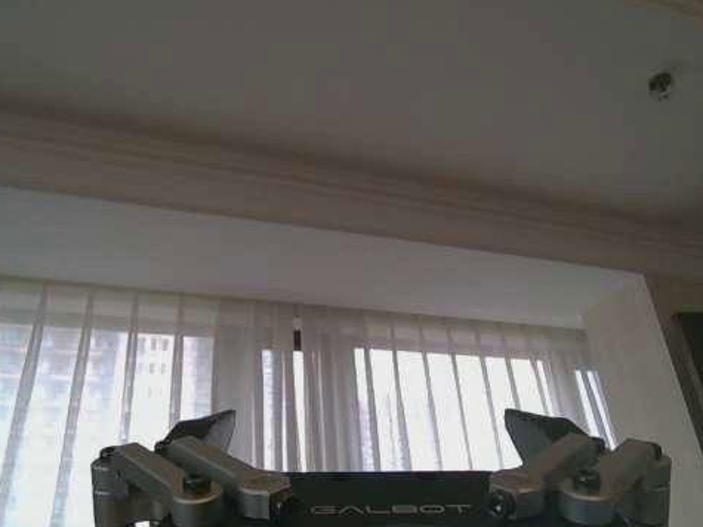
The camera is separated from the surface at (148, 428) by 2.35 m.
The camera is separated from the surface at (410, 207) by 2.26 m.
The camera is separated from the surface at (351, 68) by 1.75 m.
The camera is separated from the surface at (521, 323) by 3.35 m.
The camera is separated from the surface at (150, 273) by 2.35 m.
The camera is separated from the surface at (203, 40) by 1.62 m.
